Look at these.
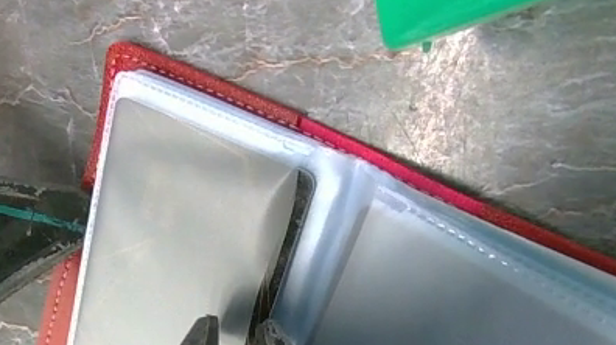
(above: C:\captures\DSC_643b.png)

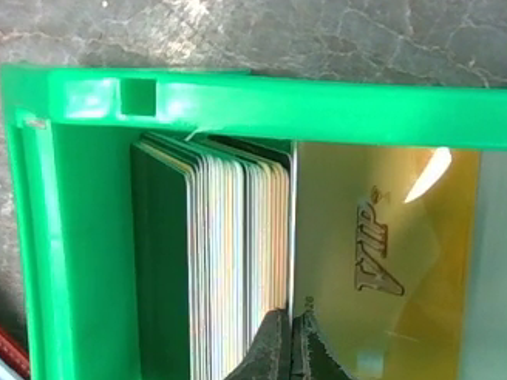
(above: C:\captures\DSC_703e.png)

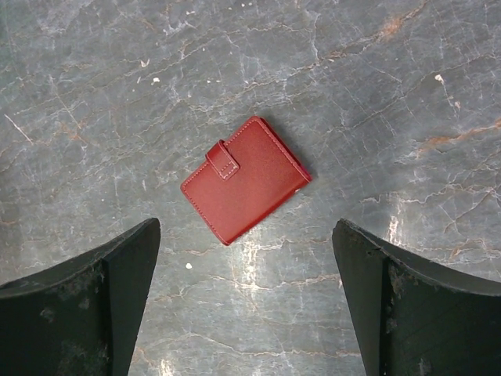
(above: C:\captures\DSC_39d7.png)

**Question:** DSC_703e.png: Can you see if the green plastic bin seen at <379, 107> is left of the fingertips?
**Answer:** Nope

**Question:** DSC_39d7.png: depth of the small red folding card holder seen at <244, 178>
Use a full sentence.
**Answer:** Looking through the camera, the small red folding card holder seen at <244, 178> is about 28.0 cm away.

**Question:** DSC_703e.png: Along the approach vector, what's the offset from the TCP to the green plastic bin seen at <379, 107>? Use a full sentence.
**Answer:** The forward offset of the green plastic bin seen at <379, 107> from the gripper's fingertips along the gripper's pointing direction is 1.0 cm.

